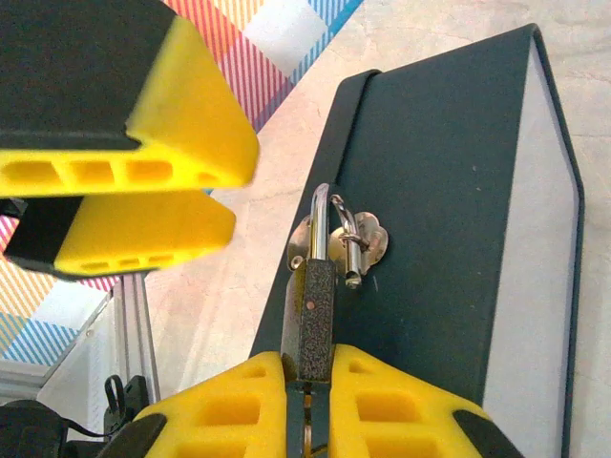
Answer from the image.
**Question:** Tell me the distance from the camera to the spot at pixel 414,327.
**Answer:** about 9.8 centimetres

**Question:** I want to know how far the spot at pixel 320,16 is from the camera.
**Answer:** about 50.2 centimetres

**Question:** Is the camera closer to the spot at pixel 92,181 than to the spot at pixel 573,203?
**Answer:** yes

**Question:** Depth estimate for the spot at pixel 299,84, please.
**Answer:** about 47.1 centimetres

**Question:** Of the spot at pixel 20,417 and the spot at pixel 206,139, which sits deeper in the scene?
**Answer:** the spot at pixel 20,417

